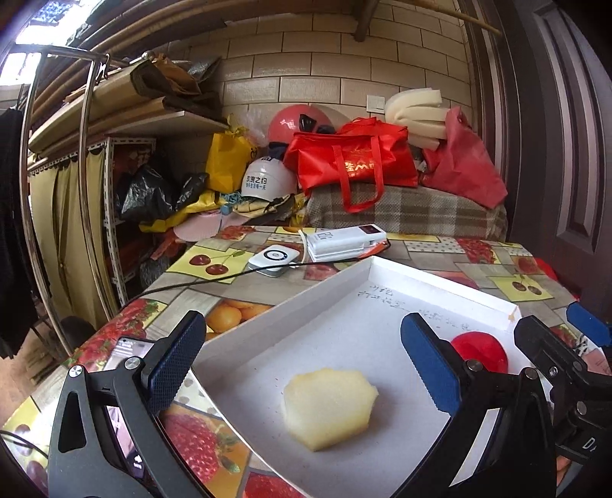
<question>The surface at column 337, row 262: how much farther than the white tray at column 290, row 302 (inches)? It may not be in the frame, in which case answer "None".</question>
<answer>7.6</answer>
